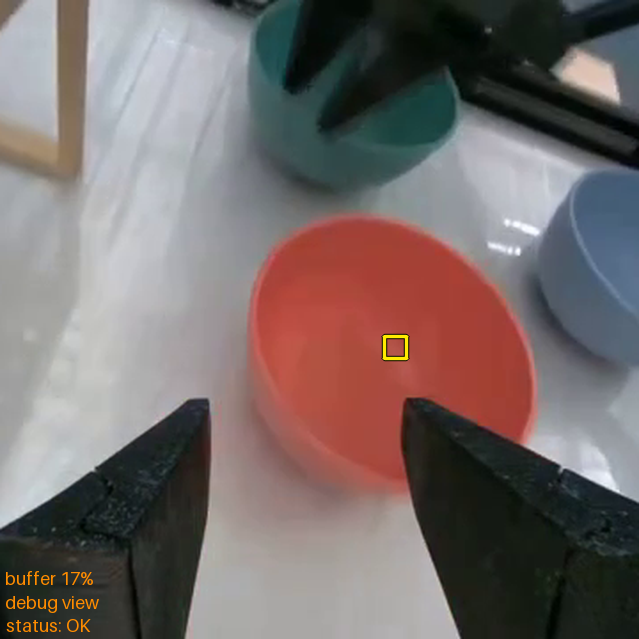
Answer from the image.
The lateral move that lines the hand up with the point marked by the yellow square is seven centimetres to the right.
